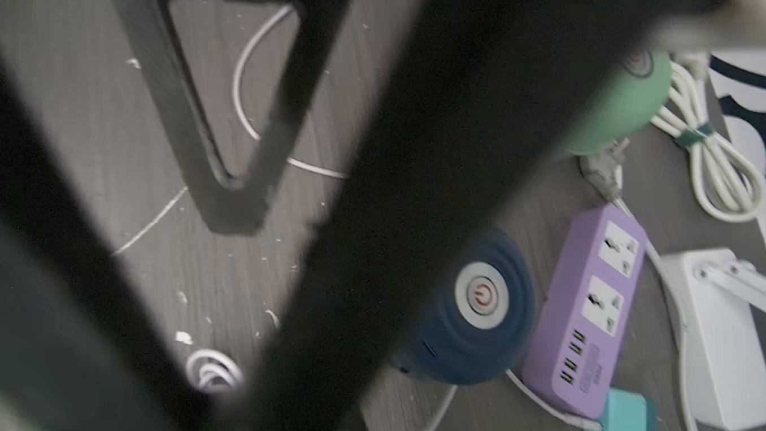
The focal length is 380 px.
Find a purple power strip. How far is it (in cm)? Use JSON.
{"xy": [573, 355], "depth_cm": 28.3}
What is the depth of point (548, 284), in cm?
32.7
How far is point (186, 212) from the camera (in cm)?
27.1
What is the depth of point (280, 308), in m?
0.272
